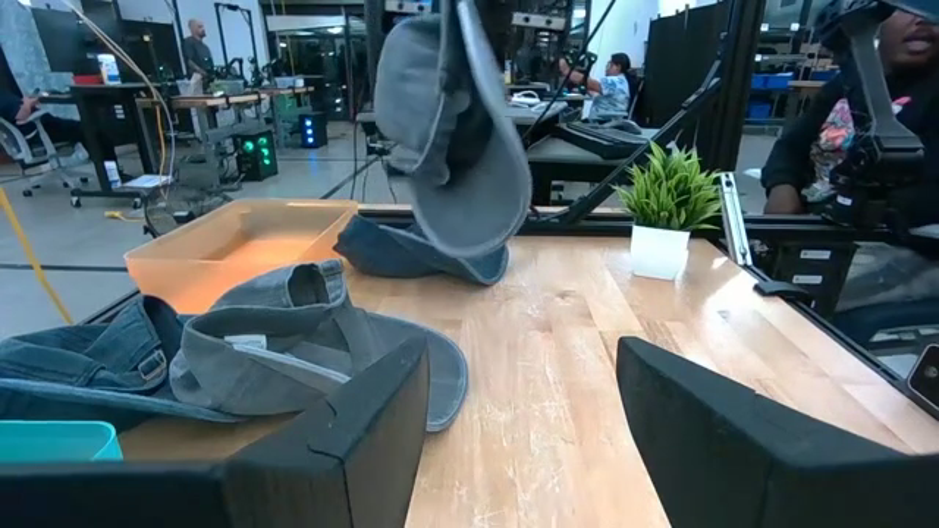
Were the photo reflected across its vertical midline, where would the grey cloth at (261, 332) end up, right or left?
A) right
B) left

A

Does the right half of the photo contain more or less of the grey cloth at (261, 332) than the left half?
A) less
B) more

A

